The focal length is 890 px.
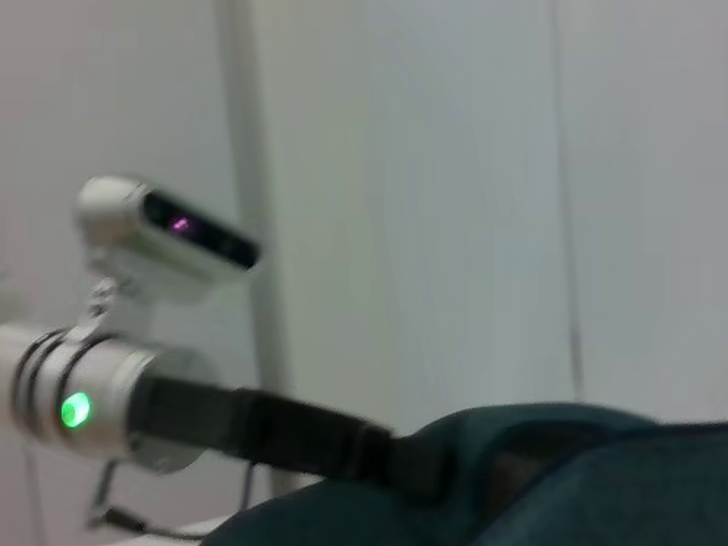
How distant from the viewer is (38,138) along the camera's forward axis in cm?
131.9

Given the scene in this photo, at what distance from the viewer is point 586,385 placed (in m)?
0.690

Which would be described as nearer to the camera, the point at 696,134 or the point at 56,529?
the point at 696,134

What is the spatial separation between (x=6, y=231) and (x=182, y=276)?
3.400 ft

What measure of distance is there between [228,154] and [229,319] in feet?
0.832

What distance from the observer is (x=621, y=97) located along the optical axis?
617 mm

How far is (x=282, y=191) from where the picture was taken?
1303 mm

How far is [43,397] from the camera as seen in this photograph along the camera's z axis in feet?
1.214

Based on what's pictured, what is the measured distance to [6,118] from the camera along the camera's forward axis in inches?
51.58

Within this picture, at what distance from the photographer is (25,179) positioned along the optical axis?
1.322 metres

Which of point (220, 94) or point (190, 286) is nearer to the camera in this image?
point (190, 286)

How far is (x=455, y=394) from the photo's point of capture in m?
0.877

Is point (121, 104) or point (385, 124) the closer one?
point (385, 124)

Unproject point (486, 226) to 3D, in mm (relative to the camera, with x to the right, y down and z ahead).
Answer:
(110, -41, 794)

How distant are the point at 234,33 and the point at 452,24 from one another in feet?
2.180

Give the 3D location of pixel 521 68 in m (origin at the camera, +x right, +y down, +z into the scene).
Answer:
(0.127, -0.165, 0.720)

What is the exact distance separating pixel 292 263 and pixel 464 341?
49.8 centimetres

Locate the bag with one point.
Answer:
(561, 536)
